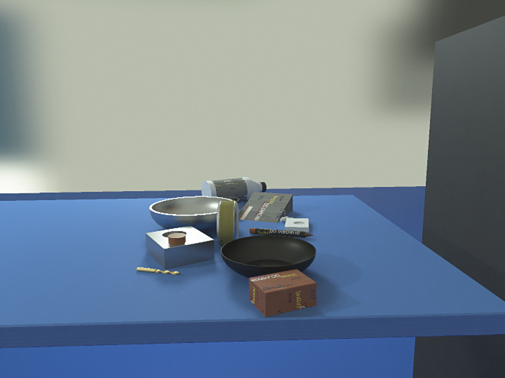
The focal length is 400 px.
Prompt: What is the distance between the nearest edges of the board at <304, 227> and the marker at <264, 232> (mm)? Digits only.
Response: 26

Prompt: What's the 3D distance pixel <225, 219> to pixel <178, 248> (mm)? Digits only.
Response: 103

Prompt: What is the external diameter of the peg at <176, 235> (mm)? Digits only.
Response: 29

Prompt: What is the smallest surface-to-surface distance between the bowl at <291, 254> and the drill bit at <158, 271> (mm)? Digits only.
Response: 70

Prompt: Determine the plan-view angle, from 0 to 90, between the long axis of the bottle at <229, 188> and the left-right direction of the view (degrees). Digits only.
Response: 30

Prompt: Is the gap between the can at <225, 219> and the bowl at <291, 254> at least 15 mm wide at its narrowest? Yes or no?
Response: yes

